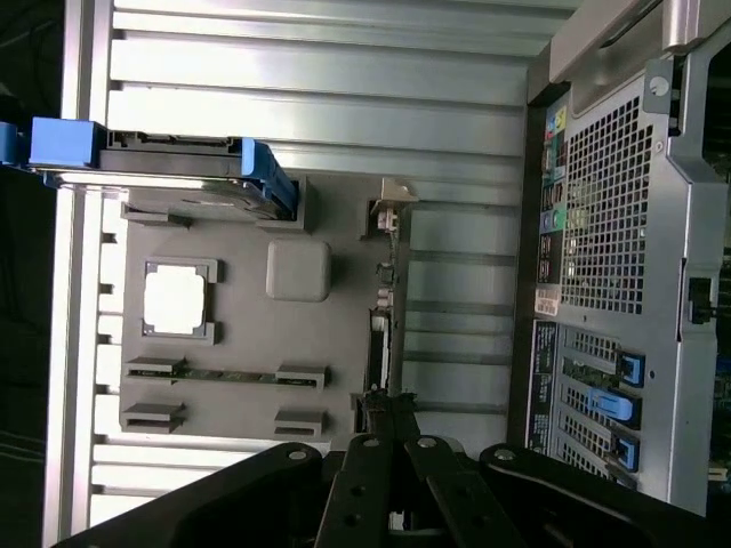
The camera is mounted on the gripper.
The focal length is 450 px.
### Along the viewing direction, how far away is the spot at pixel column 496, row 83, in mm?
The camera is separated from the spot at pixel column 496, row 83 by 351mm.

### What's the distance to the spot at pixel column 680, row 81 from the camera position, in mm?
The spot at pixel column 680, row 81 lies at roughly 205mm from the camera.

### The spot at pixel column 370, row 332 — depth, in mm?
Along the camera's viewing axis, the spot at pixel column 370, row 332 is 276mm out.

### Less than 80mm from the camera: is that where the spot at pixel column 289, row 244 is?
No.

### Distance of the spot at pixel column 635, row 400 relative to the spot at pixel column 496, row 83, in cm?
The segment joining the spot at pixel column 496, row 83 and the spot at pixel column 635, row 400 has a length of 25.5cm.

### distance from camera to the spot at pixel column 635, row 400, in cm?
The camera is separated from the spot at pixel column 635, row 400 by 21.2cm.

